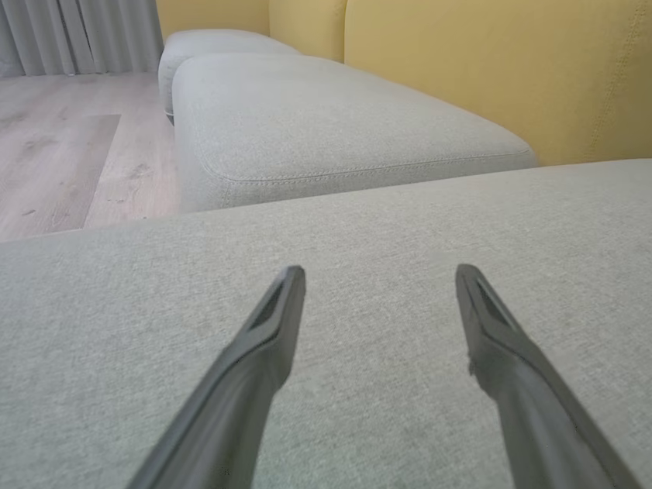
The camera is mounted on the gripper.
Operator: Please report the distance between the lens and the surface at (x=398, y=304).
Robot: Approximately 18.9 cm.
Operator: Say the depth of the surface at (x=122, y=83).
Robot: About 268.8 cm from the camera.
Operator: What's the length of the vector from the surface at (x=443, y=458) to the surface at (x=177, y=14)?
Robot: Straight line: 290.7 cm.
Operator: Is the separation between the surface at (x=231, y=425) and the camera under 8.4 cm?
Robot: Yes.
